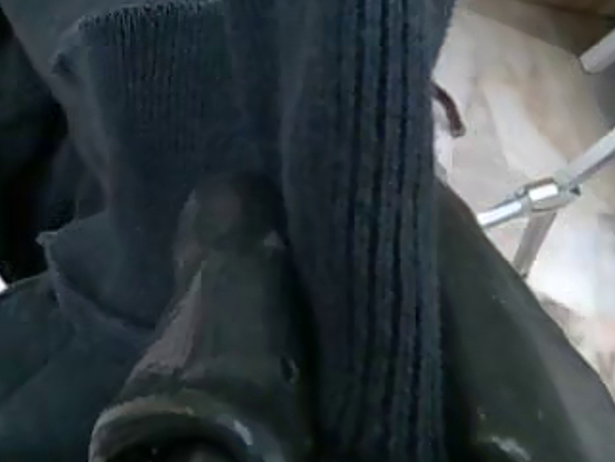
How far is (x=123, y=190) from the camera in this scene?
4.61 inches

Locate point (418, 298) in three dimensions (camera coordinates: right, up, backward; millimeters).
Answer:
(8, -5, -61)

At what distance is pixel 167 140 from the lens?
0.360 feet

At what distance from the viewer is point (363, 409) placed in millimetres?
61

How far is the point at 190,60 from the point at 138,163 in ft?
0.066

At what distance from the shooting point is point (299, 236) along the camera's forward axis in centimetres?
6.5

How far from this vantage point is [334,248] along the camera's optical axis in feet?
0.204

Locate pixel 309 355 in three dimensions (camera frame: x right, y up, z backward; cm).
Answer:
(0.0, -1.0, -6.3)

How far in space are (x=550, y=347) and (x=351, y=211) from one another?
0.063 ft

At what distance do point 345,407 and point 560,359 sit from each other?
0.057 feet

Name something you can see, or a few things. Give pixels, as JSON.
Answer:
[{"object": "knit band", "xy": [376, 94]}]

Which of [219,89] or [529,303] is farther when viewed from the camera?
[219,89]

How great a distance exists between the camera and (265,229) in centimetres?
7.0

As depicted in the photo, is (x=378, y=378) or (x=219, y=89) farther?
(x=219, y=89)

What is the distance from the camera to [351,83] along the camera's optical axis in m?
0.060

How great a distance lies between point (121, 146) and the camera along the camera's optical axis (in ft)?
0.374
